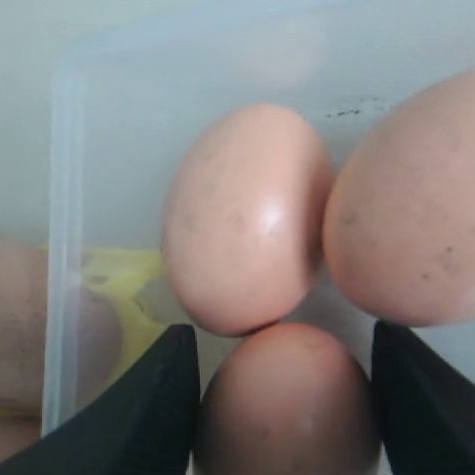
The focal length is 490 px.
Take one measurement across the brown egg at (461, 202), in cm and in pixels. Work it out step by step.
Actual size ≈ 4.1 cm
Edge pixels: (461, 73), (461, 319)
Apparent size = 319 − 73 = 246 px
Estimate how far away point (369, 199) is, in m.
0.083
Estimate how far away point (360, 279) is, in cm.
8.8
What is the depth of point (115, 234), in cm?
19.0
